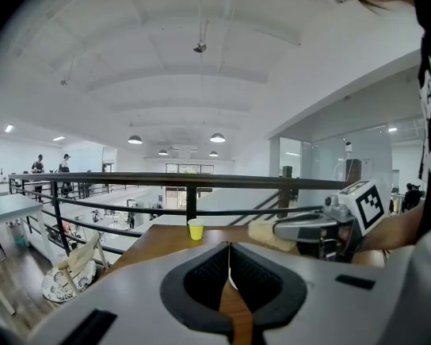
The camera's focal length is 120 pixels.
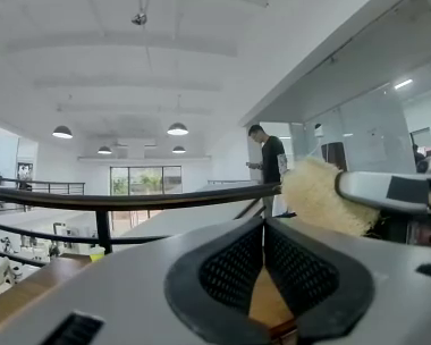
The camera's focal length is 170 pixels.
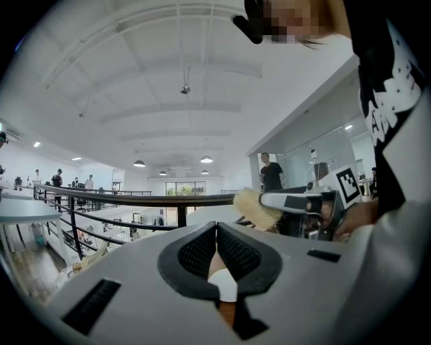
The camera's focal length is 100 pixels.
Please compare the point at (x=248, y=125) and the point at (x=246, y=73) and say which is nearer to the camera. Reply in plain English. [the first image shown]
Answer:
The point at (x=246, y=73) is the nearer one.
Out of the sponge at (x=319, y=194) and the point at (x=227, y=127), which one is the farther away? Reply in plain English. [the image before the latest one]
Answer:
The point at (x=227, y=127) is further away.
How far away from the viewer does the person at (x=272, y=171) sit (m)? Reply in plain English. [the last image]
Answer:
The depth is 2.03 m.
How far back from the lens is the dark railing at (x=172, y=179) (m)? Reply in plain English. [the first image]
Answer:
Maybe 0.68 m.
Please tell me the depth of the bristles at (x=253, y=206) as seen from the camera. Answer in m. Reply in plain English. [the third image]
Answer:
Roughly 0.17 m from the viewpoint.
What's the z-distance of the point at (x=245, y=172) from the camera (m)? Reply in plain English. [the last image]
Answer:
3.77 m, roughly.
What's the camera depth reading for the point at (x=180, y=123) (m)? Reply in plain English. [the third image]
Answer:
Depth: 3.62 m.
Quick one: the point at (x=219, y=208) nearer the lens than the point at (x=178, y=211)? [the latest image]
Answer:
no
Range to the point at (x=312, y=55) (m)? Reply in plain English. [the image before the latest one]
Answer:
It's about 1.25 m away.
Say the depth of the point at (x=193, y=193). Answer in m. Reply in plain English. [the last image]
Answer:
It's roughly 6.30 m from the lens.
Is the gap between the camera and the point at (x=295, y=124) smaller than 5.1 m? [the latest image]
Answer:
yes
